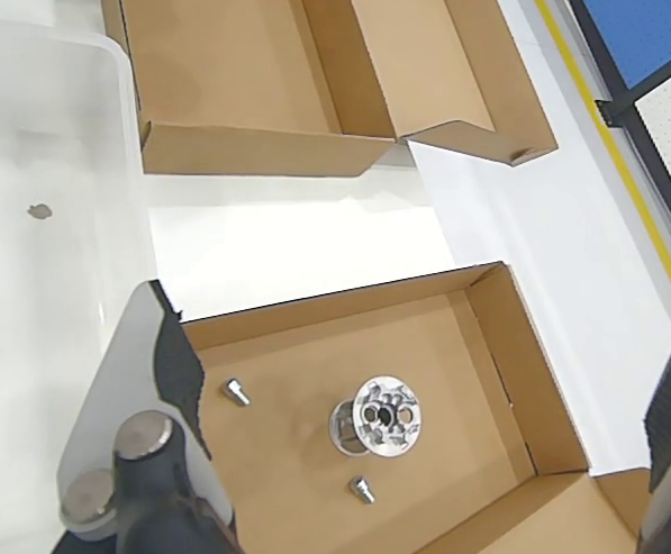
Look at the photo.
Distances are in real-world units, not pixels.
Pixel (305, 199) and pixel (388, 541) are 283 millimeters apart.
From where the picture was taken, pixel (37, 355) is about 375 millimeters away.
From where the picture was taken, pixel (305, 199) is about 496 millimeters away.
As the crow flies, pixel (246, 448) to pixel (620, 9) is 2187 millimeters.
